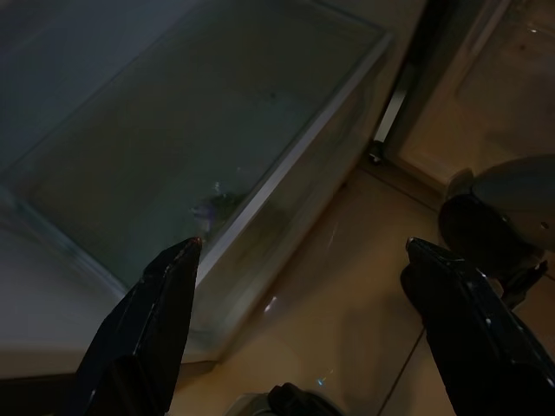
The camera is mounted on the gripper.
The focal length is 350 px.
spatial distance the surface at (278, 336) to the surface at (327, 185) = 10.5 inches
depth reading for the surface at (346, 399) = 21.7 inches
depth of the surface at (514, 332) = 2.7 inches
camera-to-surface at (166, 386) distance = 3.1 inches
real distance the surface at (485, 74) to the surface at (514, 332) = 16.2 inches
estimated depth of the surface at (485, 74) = 15.3 inches
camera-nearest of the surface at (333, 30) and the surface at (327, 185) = The surface at (333, 30)
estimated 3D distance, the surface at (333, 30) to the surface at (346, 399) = 21.8 inches
